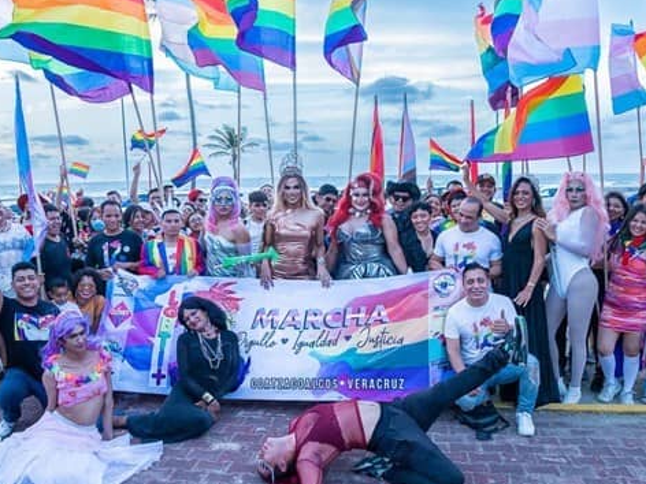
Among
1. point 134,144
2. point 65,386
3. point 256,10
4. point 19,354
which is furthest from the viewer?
point 134,144

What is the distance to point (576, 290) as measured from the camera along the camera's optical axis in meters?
5.10

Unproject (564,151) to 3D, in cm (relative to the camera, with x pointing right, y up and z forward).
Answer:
(237, 89, 561)

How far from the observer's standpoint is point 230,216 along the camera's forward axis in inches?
234

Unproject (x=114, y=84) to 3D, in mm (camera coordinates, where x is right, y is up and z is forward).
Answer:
(-2894, 2195, 8214)

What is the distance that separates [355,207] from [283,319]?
1271 mm

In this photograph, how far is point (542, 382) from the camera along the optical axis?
204 inches

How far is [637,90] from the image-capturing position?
7.79 meters

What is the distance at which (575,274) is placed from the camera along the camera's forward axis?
5087mm

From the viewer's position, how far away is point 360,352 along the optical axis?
533 cm

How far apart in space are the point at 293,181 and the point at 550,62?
2.68 metres

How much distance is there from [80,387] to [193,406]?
939mm

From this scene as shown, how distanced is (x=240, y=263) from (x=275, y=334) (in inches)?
31.7

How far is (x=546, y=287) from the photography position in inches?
220

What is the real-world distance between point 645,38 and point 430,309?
5.27 metres

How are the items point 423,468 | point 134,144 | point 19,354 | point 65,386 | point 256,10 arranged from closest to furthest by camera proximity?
1. point 423,468
2. point 65,386
3. point 19,354
4. point 256,10
5. point 134,144

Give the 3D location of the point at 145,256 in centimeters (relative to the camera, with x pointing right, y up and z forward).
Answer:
(-184, -15, 612)

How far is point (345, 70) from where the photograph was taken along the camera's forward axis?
7.48 meters

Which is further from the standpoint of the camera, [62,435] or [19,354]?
[19,354]

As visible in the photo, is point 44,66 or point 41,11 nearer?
point 41,11

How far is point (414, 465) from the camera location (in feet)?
12.5

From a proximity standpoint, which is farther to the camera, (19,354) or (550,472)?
(19,354)

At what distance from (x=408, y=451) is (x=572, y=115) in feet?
12.1
